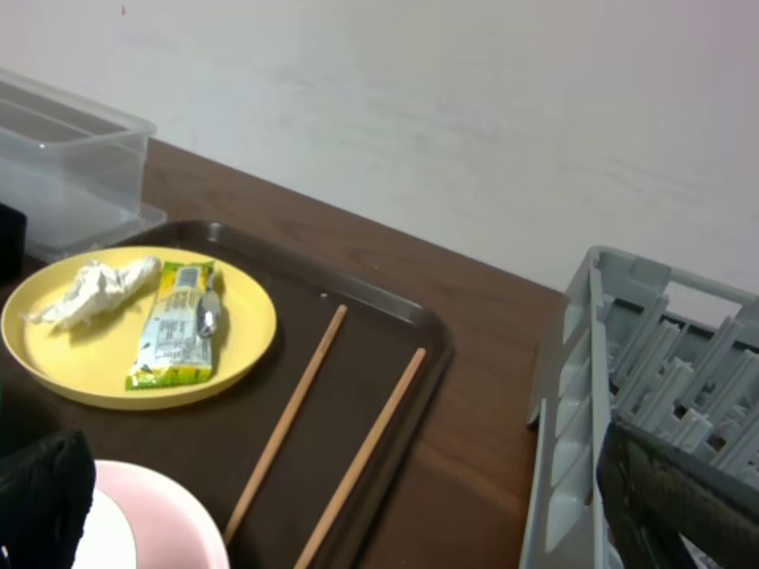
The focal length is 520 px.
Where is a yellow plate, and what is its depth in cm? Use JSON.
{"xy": [81, 357], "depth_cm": 34.1}
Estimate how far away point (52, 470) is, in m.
0.084
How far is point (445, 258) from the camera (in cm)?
60.2
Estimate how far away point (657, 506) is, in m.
0.079
